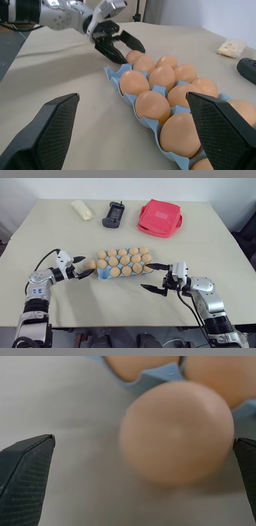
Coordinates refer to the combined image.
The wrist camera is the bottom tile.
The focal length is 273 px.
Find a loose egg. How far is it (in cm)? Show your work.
Pixel: (177, 433)
Edge pixels: (120, 433), (233, 433)
Apparent span = 233 - 120 = 113 px
Physical span ≈ 4.1 cm
Distance from the camera = focal length × physical span / apparent span = 273 × 4.1 / 113 = 9.9 cm
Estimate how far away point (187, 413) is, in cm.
9.1
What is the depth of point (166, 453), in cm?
9.2
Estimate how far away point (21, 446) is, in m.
0.082
